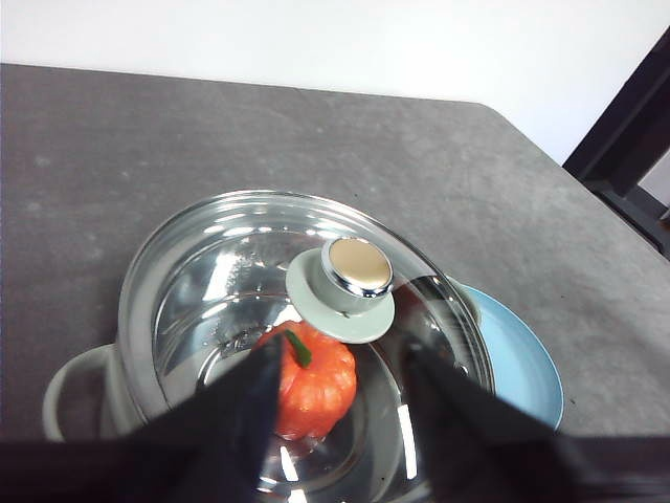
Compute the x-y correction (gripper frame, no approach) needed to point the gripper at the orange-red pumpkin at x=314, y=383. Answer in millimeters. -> Left by 19 mm, then down by 118 mm.
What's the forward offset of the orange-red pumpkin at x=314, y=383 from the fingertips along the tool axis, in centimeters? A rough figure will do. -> 15 cm.
